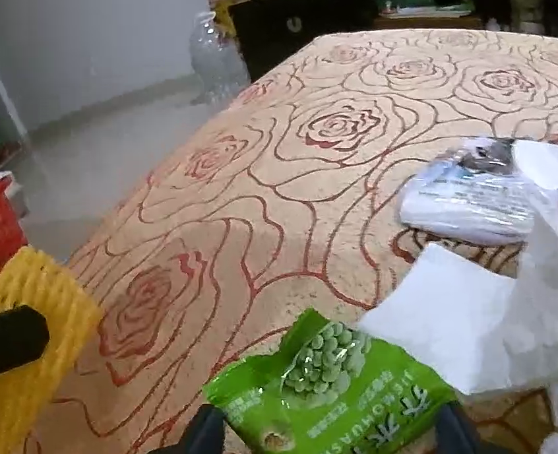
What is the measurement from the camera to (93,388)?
0.164 meters

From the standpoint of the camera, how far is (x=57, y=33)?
233.2cm

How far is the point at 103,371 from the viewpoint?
17.0 centimetres

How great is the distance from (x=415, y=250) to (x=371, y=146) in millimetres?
108

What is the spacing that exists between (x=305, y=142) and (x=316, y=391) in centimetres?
21.3

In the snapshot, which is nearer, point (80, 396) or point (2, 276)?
point (2, 276)

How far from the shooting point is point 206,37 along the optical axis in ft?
5.769

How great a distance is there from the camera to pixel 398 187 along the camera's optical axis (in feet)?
0.715

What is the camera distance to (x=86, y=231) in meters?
1.255

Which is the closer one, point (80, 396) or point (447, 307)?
point (447, 307)

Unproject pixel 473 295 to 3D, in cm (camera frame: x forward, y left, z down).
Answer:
(13.5, -7.0, 2.3)

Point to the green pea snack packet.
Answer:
[334, 398]

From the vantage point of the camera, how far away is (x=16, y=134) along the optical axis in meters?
3.218

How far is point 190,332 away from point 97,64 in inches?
110.20

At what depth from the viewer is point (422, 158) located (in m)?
0.237

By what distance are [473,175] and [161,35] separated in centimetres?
235.6

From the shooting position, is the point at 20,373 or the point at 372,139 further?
the point at 372,139

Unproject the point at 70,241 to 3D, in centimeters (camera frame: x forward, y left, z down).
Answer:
(124.3, 69.8, 1.8)

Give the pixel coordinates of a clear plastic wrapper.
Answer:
(472,194)
